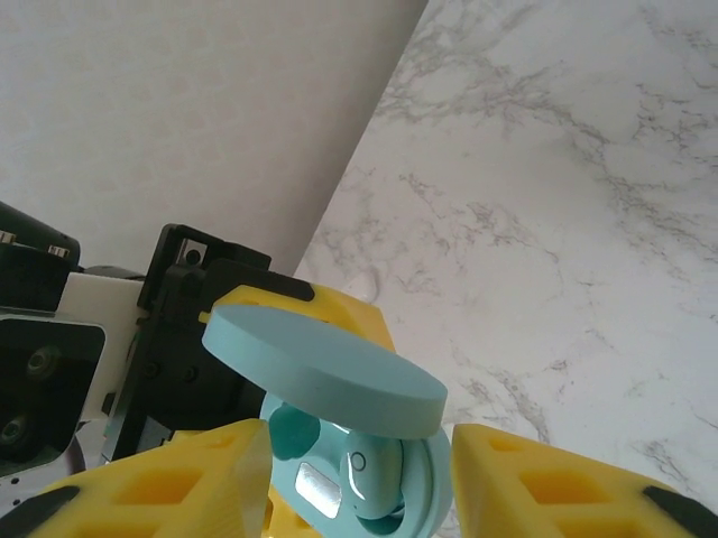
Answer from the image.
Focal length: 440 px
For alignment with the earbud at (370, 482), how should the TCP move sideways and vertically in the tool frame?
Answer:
1 mm to the right, 13 mm down
